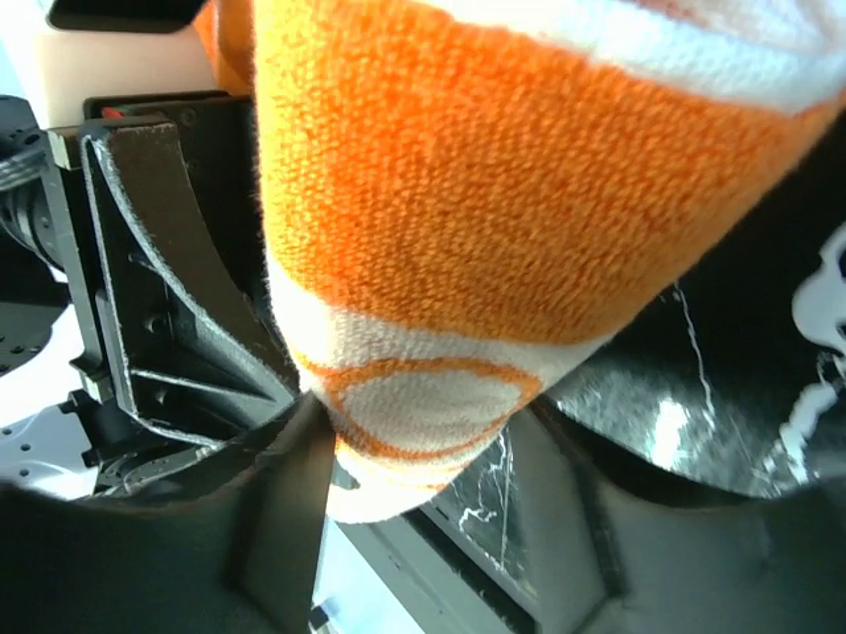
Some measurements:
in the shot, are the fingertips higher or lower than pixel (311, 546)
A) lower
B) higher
B)
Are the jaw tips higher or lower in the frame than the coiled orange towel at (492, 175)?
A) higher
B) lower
B)
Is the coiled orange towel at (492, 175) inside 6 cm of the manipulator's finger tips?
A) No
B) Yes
A)
